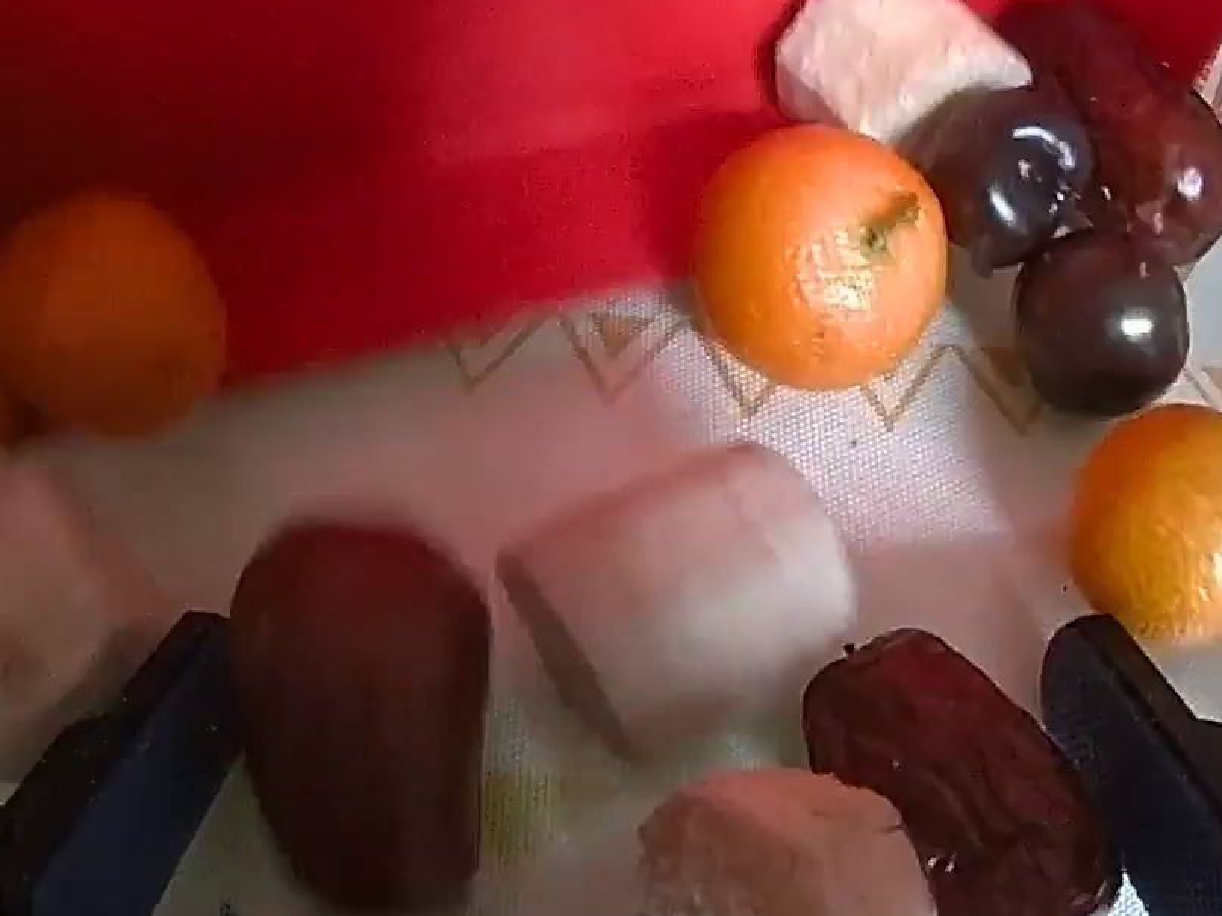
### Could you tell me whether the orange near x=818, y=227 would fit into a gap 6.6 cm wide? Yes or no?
Yes

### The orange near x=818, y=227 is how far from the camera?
Approximately 12.3 cm

